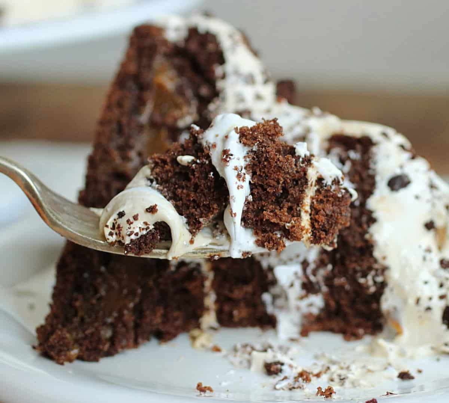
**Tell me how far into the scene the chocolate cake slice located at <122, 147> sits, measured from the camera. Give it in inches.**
10.8 inches

